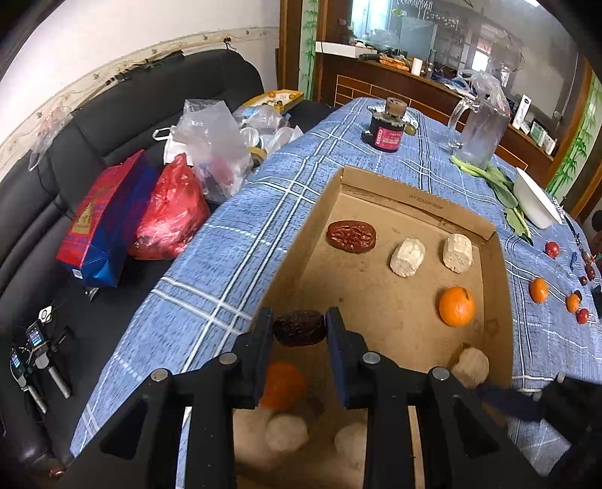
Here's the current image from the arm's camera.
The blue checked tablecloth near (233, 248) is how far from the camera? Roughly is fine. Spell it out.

One hundred ninety-nine millimetres

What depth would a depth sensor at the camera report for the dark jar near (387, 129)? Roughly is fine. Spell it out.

Three hundred five millimetres

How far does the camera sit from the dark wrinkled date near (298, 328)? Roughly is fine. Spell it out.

One hundred fifteen millimetres

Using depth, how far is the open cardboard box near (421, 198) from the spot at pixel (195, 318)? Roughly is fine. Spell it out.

Two hundred forty-five millimetres

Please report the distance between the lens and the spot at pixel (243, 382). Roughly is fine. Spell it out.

Sixty-nine millimetres

